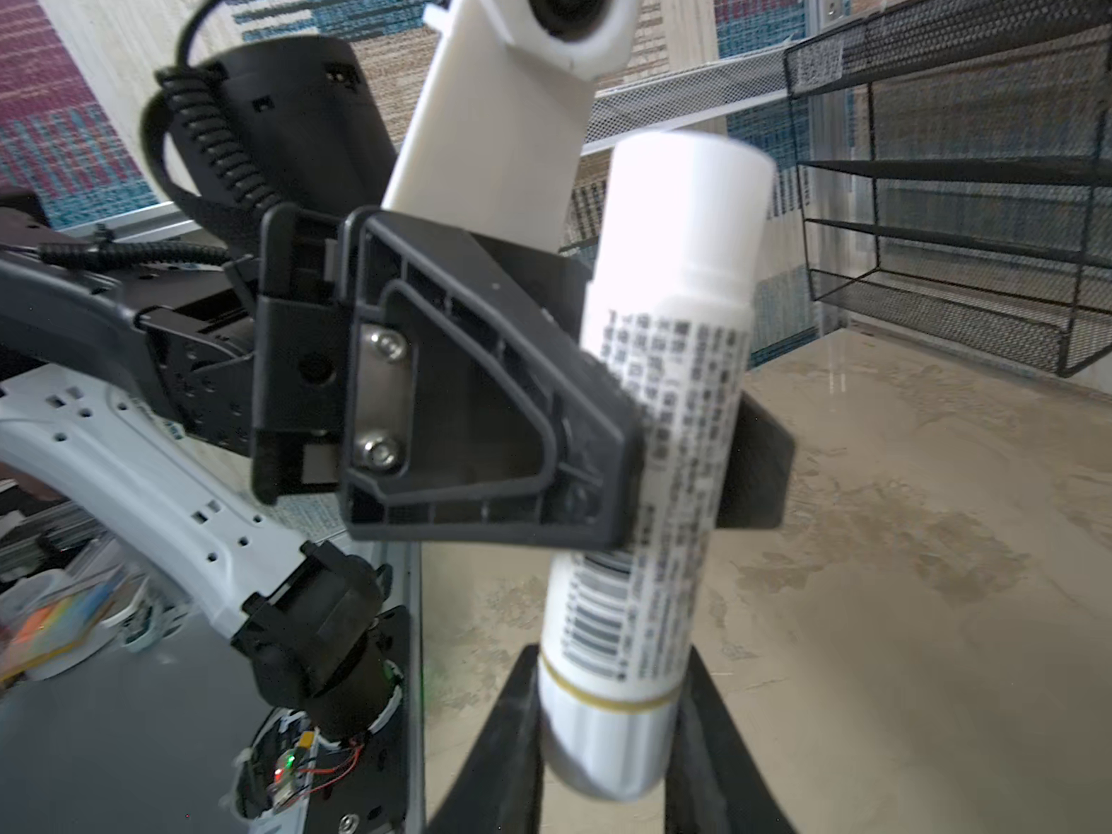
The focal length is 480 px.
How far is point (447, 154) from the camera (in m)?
0.120
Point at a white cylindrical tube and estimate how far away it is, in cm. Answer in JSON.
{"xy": [688, 195], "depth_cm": 6.1}
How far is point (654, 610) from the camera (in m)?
0.067
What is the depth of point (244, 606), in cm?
30.9
